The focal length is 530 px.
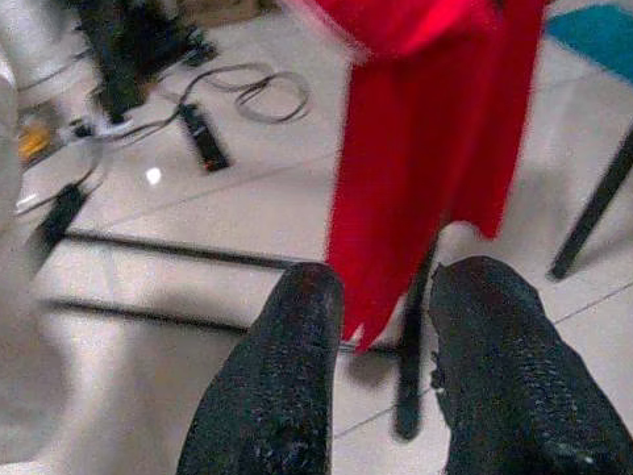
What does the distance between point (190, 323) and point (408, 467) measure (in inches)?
15.69

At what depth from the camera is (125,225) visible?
1.02 metres

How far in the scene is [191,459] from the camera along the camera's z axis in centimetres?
6.1

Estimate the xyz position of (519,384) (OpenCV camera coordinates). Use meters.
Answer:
(0.025, 0.018, 0.064)

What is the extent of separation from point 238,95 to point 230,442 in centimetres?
129.4

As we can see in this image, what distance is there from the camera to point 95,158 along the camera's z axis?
1.13 meters

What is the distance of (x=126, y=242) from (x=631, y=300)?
88.9 cm

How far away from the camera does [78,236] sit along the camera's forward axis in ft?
3.24

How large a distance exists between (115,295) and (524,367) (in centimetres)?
92.5

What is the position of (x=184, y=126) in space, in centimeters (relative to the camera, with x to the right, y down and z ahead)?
(-29.8, -25.2, 121.3)

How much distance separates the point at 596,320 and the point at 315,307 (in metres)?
0.92

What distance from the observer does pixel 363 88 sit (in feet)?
1.31

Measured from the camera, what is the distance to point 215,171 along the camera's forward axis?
111.6cm

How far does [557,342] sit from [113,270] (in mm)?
955

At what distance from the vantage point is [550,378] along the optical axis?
6.2cm

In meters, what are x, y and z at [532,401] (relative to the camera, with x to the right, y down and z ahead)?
(0.025, 0.019, 0.062)

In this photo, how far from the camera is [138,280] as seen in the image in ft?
3.05

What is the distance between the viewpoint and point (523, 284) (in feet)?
0.33
